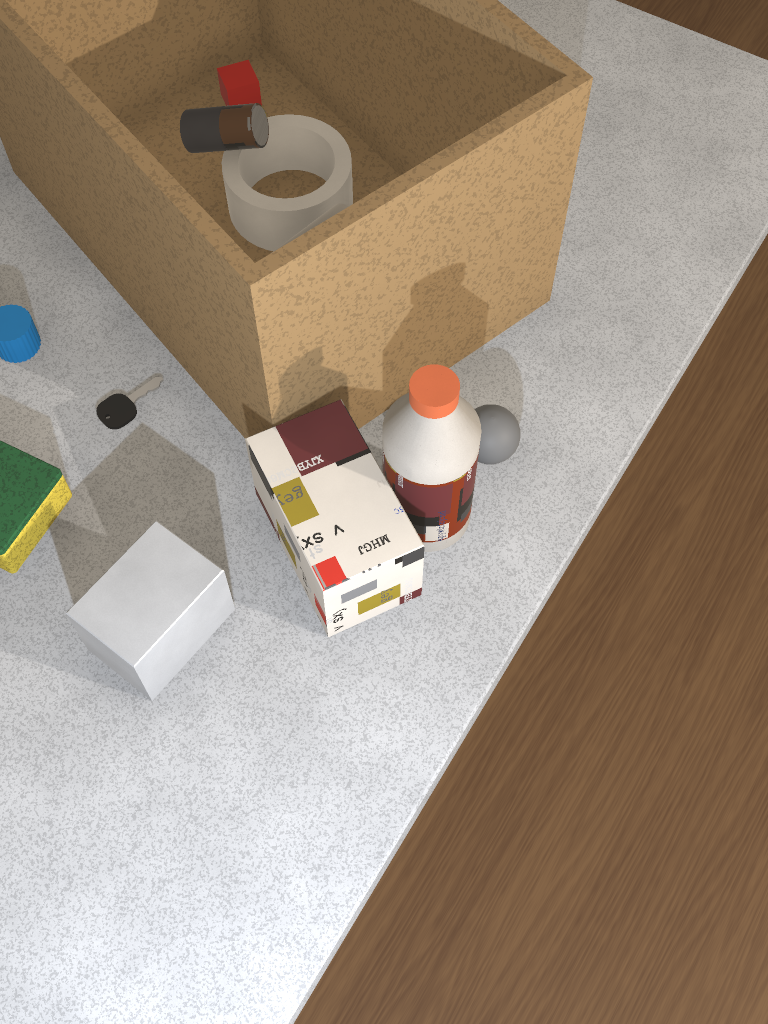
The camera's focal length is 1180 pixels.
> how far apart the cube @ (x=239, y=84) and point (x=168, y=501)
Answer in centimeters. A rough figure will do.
Looks like 38 cm.
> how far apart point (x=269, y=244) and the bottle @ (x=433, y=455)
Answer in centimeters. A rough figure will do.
Looks like 31 cm.
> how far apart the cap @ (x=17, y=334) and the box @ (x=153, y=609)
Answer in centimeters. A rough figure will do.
Looks like 27 cm.
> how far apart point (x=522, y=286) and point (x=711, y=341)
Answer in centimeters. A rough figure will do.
Looks like 89 cm.
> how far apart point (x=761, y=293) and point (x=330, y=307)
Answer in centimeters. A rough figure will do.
Looks like 117 cm.
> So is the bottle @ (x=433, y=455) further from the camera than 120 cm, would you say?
no
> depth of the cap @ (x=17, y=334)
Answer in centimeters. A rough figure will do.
The cap @ (x=17, y=334) sits about 87 cm away.
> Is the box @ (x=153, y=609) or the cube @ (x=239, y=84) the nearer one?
The nearer one is the box.
